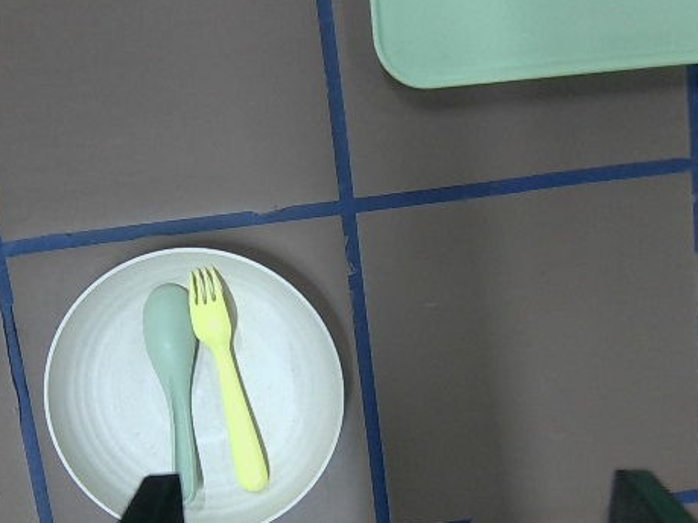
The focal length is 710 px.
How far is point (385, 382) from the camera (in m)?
0.495
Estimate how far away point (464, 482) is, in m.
0.505
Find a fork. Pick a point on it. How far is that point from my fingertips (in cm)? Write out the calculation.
Where the fingertips would meet: pixel (395, 491), depth ≈ 15.9 cm
Fork: pixel (207, 306), depth ≈ 46.7 cm
Forward = object depth - fingertip depth = 46.7 - 15.9 = 30.8 cm
Right of the fingertips ≈ -10.1 cm
Down from the fingertips ≈ -4.7 cm
Total distance = √(forward² + right² + down²) = √(30.8² + (-10.1)² + (-4.7)²) = 32.8 cm
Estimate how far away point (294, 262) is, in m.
0.483
